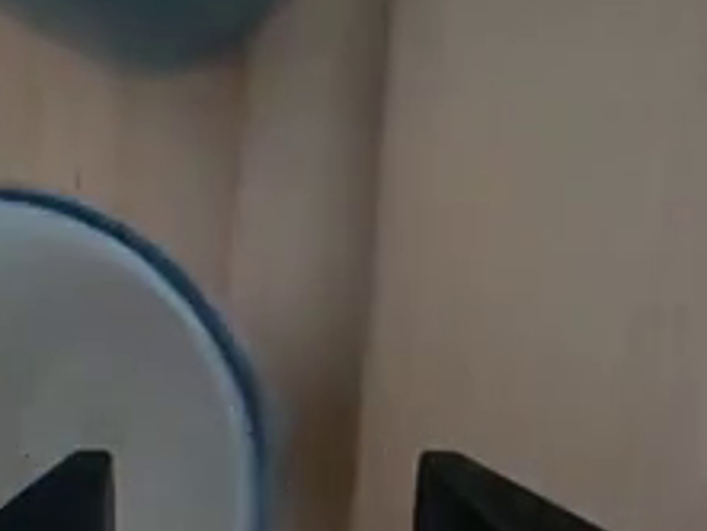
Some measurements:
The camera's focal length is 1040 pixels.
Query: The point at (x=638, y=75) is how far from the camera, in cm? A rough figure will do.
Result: 19 cm.
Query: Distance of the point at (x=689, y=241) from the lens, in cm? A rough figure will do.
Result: 19 cm.
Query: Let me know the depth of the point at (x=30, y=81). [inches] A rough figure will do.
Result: 8 in.
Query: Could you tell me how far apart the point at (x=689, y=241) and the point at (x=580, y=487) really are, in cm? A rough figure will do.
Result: 5 cm.
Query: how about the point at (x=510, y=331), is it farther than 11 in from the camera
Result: No.
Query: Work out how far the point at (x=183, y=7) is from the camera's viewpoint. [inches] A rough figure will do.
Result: 7 in.
